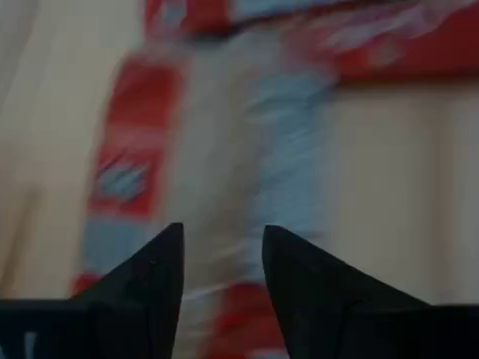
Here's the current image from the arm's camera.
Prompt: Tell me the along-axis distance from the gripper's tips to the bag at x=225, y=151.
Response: Estimated 2.3in.

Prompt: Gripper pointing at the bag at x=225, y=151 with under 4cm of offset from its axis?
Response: yep

